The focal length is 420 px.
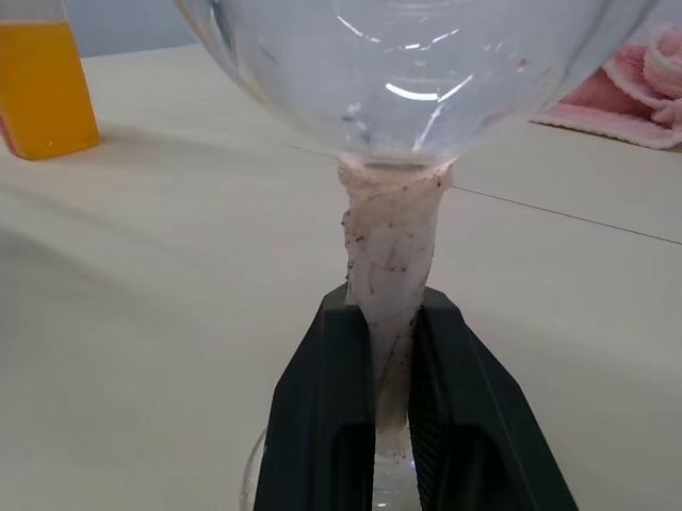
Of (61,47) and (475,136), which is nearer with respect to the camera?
(475,136)

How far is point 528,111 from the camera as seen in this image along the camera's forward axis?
76 mm

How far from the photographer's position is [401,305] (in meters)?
0.073

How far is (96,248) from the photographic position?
0.633ft

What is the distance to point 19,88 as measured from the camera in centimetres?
27.4

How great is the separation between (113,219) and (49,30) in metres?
0.161

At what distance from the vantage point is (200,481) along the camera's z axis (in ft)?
0.344

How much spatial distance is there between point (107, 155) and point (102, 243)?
0.385 feet

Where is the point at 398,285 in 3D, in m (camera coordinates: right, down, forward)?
(0.010, 0.005, 0.071)

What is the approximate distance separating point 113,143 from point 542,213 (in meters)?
0.293

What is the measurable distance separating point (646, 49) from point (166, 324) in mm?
474

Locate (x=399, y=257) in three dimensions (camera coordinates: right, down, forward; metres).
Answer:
(0.010, 0.000, 0.068)

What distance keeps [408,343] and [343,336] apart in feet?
0.048

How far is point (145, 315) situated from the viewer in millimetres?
157

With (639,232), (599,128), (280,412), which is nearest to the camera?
(280,412)

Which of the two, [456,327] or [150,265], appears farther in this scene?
[150,265]

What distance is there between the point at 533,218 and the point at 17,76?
331mm

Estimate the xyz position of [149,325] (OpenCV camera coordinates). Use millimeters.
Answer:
(-67, 25, 152)

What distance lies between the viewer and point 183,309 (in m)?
0.160

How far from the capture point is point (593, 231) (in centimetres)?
21.8

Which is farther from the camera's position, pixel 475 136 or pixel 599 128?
pixel 599 128

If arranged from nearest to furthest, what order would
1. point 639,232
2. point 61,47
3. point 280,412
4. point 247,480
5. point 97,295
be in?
point 280,412 → point 247,480 → point 97,295 → point 639,232 → point 61,47

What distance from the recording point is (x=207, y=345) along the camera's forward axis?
0.144 meters
